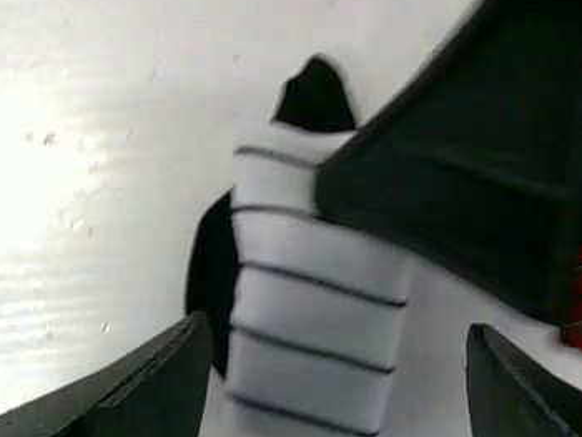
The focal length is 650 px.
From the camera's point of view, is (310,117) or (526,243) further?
(310,117)

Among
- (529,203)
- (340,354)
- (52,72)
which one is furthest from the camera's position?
(52,72)

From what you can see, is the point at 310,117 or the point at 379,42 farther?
the point at 379,42

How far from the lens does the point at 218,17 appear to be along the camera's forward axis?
0.666 feet

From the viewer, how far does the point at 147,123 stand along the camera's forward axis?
0.650ft

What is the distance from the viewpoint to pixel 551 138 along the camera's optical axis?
0.12 meters

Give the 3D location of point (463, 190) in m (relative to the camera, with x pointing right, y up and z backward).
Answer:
(0.036, 0.006, -0.135)

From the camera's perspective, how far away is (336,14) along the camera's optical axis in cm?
21.0

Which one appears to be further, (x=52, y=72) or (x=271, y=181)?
(x=52, y=72)

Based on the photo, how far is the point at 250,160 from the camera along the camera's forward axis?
0.570ft

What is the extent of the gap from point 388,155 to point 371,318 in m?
0.04

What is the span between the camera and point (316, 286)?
0.17m

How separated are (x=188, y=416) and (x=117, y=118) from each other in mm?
99

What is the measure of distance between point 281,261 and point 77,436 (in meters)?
0.09

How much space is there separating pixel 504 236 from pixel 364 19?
109 millimetres

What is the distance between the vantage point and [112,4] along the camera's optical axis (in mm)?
198

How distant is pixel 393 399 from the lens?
209mm

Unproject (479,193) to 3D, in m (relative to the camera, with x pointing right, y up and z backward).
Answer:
(0.039, 0.005, -0.132)

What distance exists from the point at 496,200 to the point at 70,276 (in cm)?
12.4

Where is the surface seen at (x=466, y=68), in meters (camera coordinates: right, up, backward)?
(0.036, 0.030, -0.131)

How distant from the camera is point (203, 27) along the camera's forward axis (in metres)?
0.20

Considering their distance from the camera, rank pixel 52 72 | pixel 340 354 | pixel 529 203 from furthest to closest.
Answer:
1. pixel 52 72
2. pixel 340 354
3. pixel 529 203

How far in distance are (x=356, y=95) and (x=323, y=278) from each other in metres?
0.07
